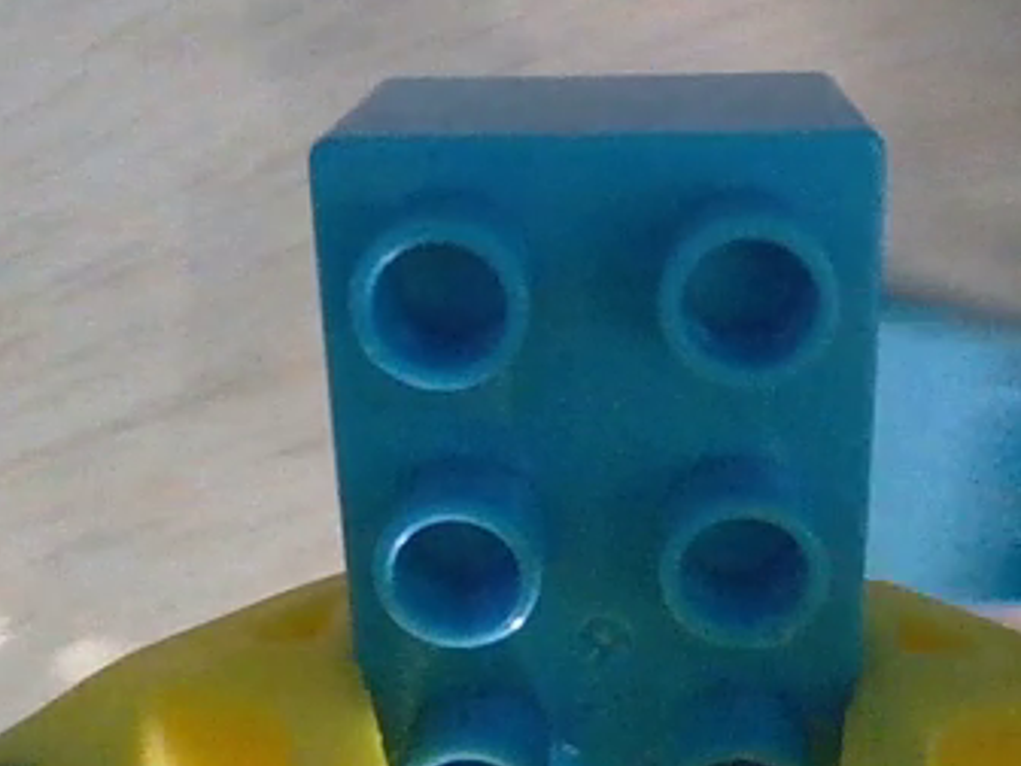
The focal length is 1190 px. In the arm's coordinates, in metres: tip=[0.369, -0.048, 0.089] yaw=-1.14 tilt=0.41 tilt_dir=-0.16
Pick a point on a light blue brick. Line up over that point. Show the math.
Light blue brick: pixel (603, 463)
Where the gripper would land: (617, 648)
Gap right in the image ≈ -0.006 m
Gap up in the image ≈ 0.024 m
Image right, in the arm's axes = (cos(yaw), sin(yaw)) = (cos(-1.14), sin(-1.14)) = (0.418, -0.909)
Image up, in the arm's axes = (-sin(yaw), cos(yaw)) = (0.909, 0.418)
Move = gap right × image right + gap up × image up = -0.006 × (0.418, -0.909) + 0.024 × (0.909, 0.418) = (0.019, 0.015) m
Goal = tip + move = (0.369, -0.048) + (0.019, 0.015) = (0.388, -0.033) m
Length of the move = √(0.019² + 0.015²) = 0.024 m
Lined up already (within 0.02 m)? 0.024 ≥ 0.02, so no
